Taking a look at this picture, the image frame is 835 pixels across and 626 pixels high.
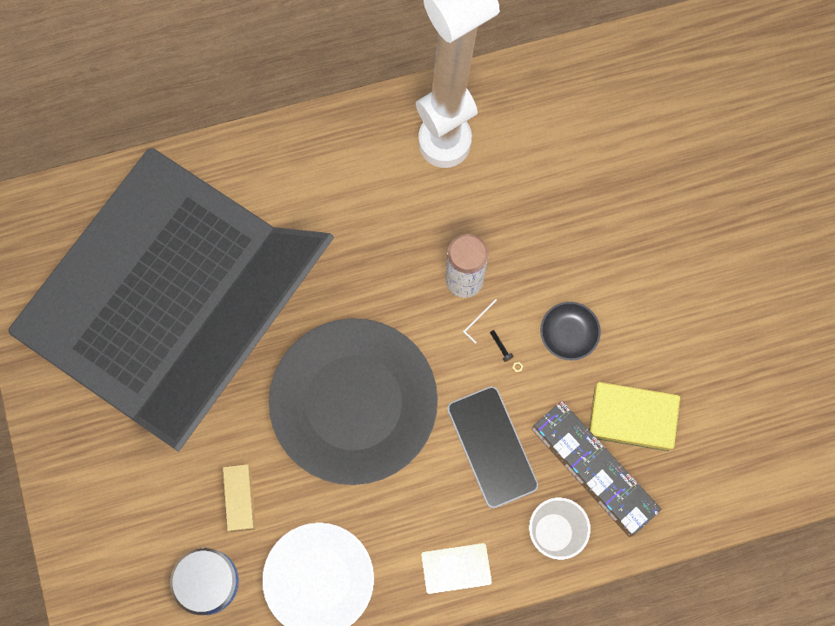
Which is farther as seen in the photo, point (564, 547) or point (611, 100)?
point (611, 100)

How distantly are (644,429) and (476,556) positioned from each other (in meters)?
0.28

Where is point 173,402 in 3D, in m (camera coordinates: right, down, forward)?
(-0.313, 0.114, 1.618)

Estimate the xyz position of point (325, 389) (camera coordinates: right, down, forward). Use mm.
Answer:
(-125, 103, 1713)

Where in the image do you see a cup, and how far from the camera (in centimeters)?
(559, 529), 166.6 centimeters

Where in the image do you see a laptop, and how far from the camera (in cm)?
[165,296], 173.5 cm

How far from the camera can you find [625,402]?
1682 mm

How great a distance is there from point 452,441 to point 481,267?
0.810ft

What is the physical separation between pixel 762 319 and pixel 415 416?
1.632ft

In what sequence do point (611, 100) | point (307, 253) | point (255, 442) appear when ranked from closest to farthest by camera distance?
point (307, 253) → point (255, 442) → point (611, 100)

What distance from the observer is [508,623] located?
255.4cm

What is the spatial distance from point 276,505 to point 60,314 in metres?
0.40

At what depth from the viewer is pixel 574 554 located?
1584mm

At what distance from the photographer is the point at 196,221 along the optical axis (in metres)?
1.76

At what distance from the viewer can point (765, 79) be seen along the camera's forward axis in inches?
71.77

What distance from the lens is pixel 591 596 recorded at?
8.421 ft

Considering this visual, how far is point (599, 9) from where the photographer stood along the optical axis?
2879 mm

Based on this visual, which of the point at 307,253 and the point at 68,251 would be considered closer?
the point at 307,253

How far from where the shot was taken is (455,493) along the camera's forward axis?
5.519ft
